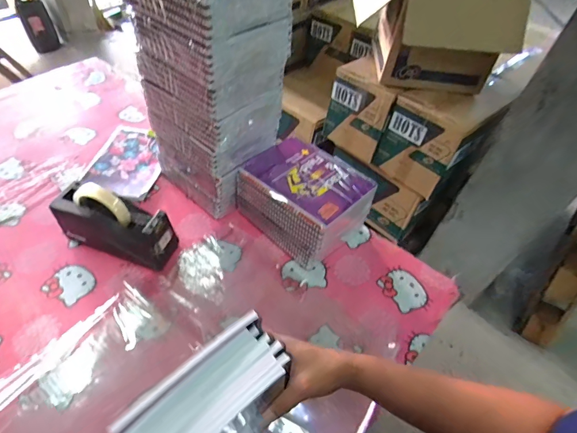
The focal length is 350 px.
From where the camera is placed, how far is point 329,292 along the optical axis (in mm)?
608

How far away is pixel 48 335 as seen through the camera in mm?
498

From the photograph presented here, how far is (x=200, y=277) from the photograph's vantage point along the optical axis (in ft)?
1.977

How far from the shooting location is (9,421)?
0.422 metres

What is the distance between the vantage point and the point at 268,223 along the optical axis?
653 mm

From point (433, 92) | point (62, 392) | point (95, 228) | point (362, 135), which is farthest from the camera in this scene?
point (362, 135)

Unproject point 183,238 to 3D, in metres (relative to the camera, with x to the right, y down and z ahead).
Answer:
(-0.205, 0.044, 0.661)

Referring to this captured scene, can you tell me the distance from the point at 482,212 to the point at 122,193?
127.4 cm

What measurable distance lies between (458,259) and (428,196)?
0.421 metres

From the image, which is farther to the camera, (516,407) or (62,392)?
(62,392)

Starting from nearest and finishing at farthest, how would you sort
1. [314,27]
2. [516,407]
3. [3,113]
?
[516,407] < [3,113] < [314,27]

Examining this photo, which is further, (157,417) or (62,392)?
(62,392)

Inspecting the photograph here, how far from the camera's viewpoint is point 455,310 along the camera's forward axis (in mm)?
1535

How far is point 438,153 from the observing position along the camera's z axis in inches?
49.68

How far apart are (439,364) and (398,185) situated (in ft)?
2.366

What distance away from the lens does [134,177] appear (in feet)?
2.455

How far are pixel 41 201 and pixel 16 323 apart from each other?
27.7 cm

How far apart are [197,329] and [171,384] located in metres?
0.243

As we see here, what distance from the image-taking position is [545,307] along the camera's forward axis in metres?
1.449

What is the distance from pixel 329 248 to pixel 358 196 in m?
0.111

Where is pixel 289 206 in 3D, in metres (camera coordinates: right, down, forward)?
(-0.001, -0.015, 0.589)

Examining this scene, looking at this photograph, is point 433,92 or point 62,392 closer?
point 62,392

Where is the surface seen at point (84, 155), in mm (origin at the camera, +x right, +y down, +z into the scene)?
(-482, -143, 797)
